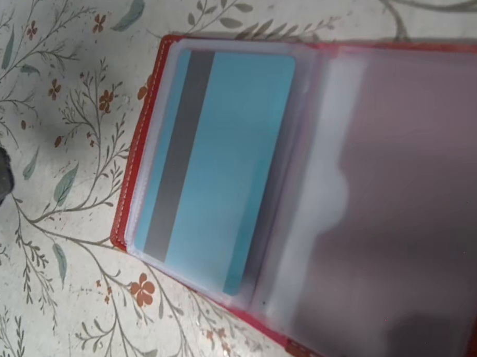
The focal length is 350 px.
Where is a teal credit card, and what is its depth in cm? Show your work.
Location: (226, 105)
Edge pixels: (184, 279), (239, 53)
Apparent span = √((239 − 184)² + (279 − 53)²) = 233 px
Actual span ≈ 8.8 cm
Distance = focal length × actual span ÷ apparent span = 350 × 8.8 ÷ 233 = 13.2 cm
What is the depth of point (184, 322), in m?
0.158
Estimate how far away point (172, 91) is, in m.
0.158
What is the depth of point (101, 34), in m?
0.216
